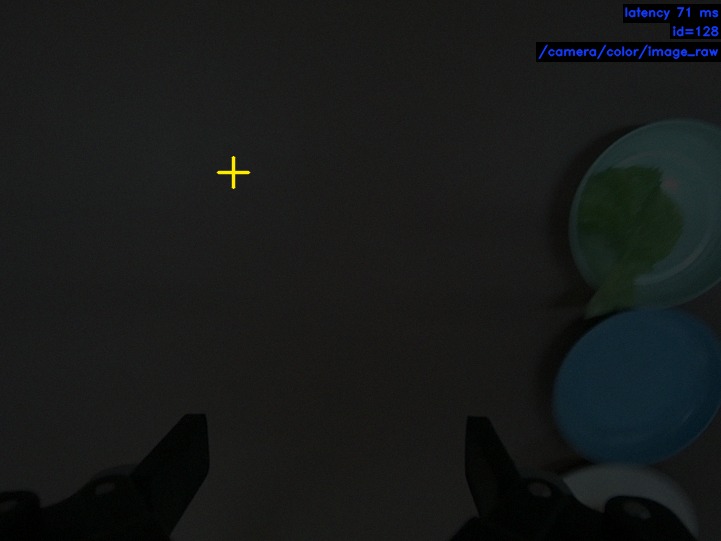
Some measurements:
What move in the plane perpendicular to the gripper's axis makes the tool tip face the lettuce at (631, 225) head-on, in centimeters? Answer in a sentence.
Correction is 29.7 cm to the right and 8.8 cm up.
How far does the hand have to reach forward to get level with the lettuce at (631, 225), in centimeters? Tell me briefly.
31.2 cm along the approach axis.
